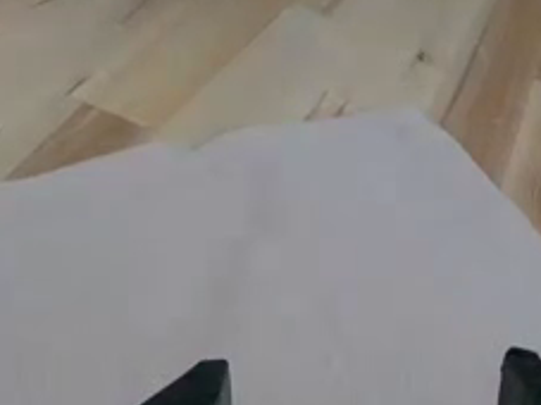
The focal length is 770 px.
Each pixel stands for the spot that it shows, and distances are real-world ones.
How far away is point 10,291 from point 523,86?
0.288 metres

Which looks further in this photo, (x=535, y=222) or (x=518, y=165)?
(x=518, y=165)

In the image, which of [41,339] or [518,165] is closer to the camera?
[41,339]

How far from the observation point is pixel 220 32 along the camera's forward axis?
37.3cm

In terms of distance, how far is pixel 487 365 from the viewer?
245mm

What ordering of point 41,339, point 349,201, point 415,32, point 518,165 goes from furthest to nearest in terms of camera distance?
point 415,32, point 518,165, point 349,201, point 41,339

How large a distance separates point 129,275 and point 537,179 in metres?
0.194

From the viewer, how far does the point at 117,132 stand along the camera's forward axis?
0.297 metres

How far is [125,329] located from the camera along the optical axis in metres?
0.223

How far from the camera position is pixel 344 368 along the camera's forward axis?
23.1 centimetres

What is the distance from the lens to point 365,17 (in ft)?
1.384

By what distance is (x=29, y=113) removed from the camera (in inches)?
11.52

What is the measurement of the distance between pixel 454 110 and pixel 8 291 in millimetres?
230

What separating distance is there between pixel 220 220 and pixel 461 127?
14.5 centimetres

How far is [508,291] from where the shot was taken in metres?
0.275

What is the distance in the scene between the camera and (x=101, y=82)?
319 mm

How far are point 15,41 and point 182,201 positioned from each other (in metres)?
0.113

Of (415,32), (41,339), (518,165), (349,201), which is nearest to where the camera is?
(41,339)

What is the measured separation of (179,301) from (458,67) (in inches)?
9.14

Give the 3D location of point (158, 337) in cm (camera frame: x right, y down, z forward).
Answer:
(-3.3, 4.0, 22.4)

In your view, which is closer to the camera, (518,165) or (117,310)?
(117,310)

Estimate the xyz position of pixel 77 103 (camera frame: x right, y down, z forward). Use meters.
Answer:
(-0.075, -0.038, 0.304)

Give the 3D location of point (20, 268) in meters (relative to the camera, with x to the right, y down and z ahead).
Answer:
(-0.075, 0.020, 0.233)
